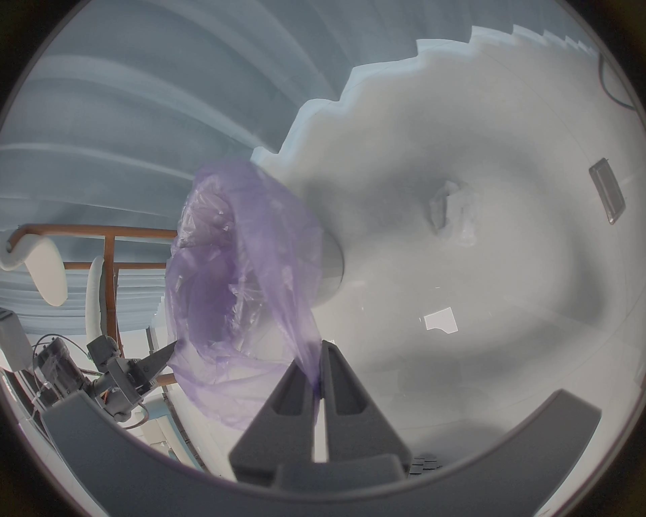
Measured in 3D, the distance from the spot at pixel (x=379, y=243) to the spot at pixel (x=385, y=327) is 0.15 metres.
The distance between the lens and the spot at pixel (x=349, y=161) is 0.35 metres.
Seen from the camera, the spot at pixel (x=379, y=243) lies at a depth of 0.31 metres.
